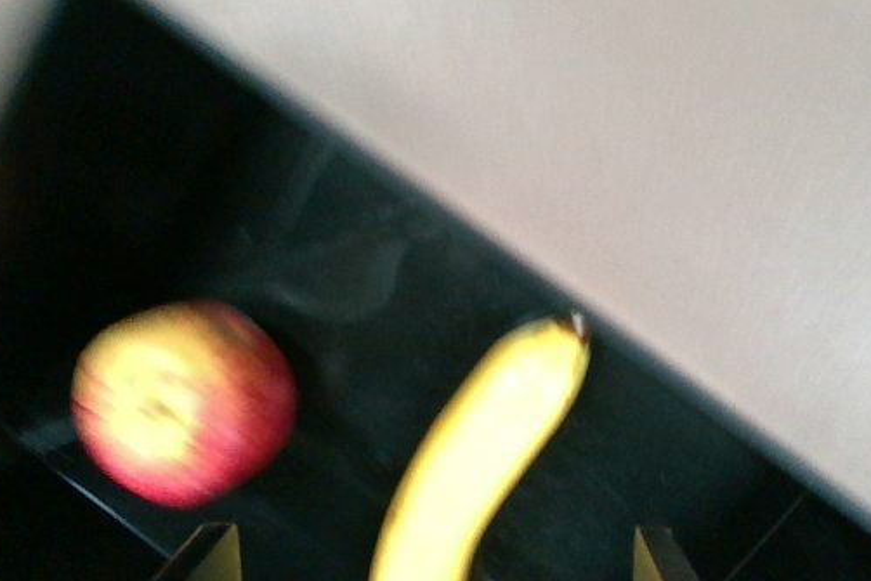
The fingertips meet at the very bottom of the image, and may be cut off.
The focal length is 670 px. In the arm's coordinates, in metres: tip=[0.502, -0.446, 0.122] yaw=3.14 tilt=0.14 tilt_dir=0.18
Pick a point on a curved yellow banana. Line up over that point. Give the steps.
Curved yellow banana: at (469, 493)
Spot straight below the gripper: (485, 451)
Gap right in the picture ≈ -0.007 m
Gap up in the picture ≈ -0.017 m
Picture right, in the arm's axes = (cos(yaw), sin(yaw)) = (cos(3.14), sin(3.14)) = (-1.000, 0.002)
Picture up, in the arm's axes = (-sin(yaw), cos(yaw)) = (-0.002, -1.000)
Move = gap right × picture right + gap up × picture up = -0.007 × (-1.000, 0.002) + (-0.017) × (-0.002, -1.000) = (0.007, 0.017) m
Target = tip + move = (0.502, -0.446) + (0.007, 0.017) = (0.509, -0.429) m
Distance to move = √(0.007² + 0.017²) = 0.018 m
Lined up before the move (within 0.02 m)? 0.018 < 0.02, so yes
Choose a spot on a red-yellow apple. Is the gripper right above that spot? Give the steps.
Red-yellow apple: at (184, 403)
Spot straight below the gripper: (485, 451)
Gap right in the picture ≈ -0.104 m
Gap up in the picture ≈ 0.022 m
Picture right, in the arm's axes = (cos(yaw), sin(yaw)) = (cos(3.14), sin(3.14)) = (-1.000, 0.002)
Picture up, in the arm's axes = (-sin(yaw), cos(yaw)) = (-0.002, -1.000)
Move = gap right × picture right + gap up × picture up = -0.104 × (-1.000, 0.002) + 0.022 × (-0.002, -1.000) = (0.104, -0.022) m
Target = tip + move = (0.502, -0.446) + (0.104, -0.022) = (0.606, -0.468) m
Distance to move = √(0.104² + (-0.022)²) = 0.106 m
Lined up (within 0.02 m)? 0.106 ≥ 0.02, so no
